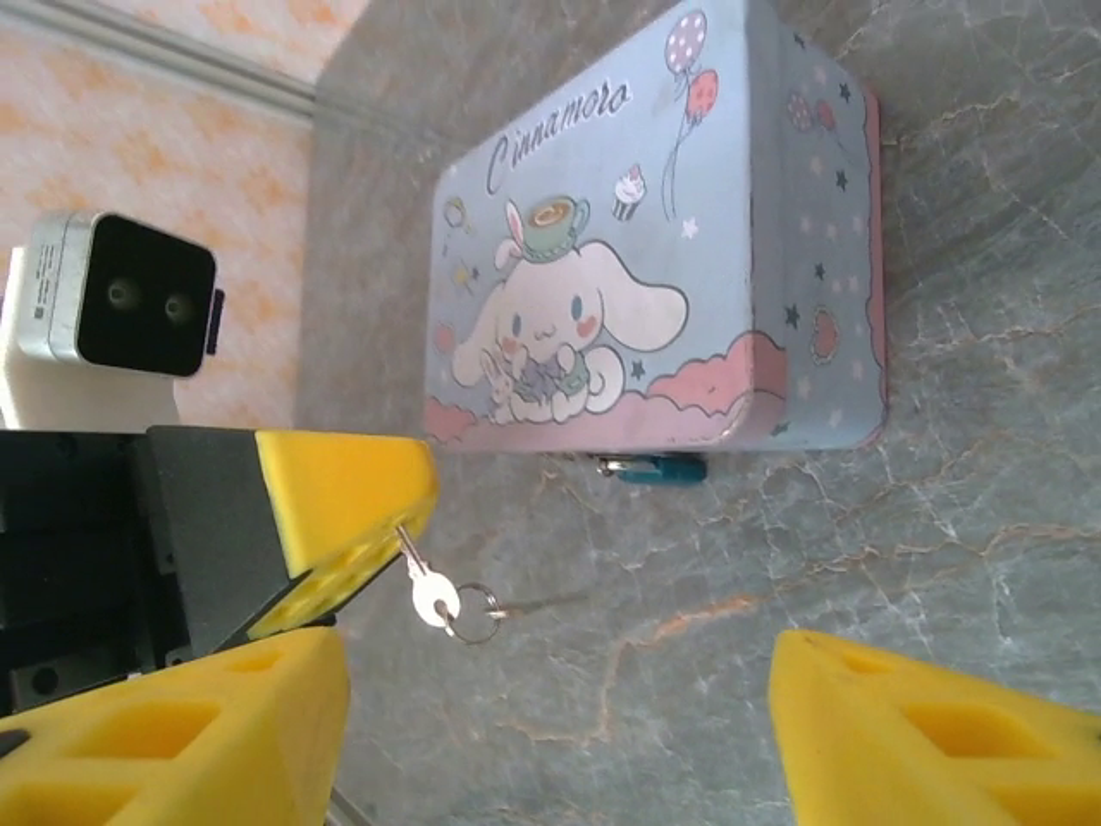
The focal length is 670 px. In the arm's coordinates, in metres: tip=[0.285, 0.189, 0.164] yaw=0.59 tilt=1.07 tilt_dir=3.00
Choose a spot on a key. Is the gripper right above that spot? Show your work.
Key: pixel (437, 603)
Where the gripper would land: (1003, 594)
Offset right in the picture ≈ -0.083 m
Offset up in the picture ≈ -0.001 m
Picture right, in the arm's axes = (cos(yaw), sin(yaw)) = (cos(0.59), sin(0.59)) = (0.831, 0.556)
Picture up, in the arm's axes = (-sin(yaw), cos(yaw)) = (-0.556, 0.831)
Move = offset right * picture right + offset up * picture up = -0.083 * (0.831, 0.556) + (-0.001) * (-0.556, 0.831) = (-0.068, -0.047) m
New position = tip + move = (0.285, 0.189) + (-0.068, -0.047) = (0.217, 0.142) m
Distance to move = sqrt((-0.068)^2 + (-0.047)^2) = 0.083 m
Lined up (within 0.02 m)? 0.083 >= 0.02, so no
